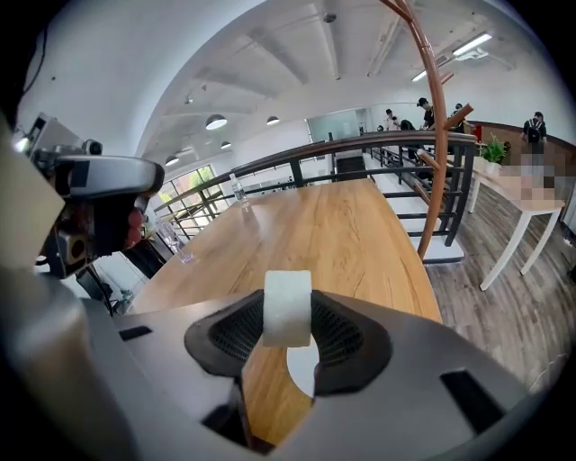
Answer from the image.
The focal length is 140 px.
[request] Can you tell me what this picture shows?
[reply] A wide-angle view from a gripper over a long wooden table in a bright indoor space, with dark railings and a few people in the background.
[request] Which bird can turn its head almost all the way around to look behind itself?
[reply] An owl.
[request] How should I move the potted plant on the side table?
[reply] Lift it upright by its pot.
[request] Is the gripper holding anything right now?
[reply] Yes, it has a small white block between its dark fingers.
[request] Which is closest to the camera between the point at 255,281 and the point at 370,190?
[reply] The point at 255,281.
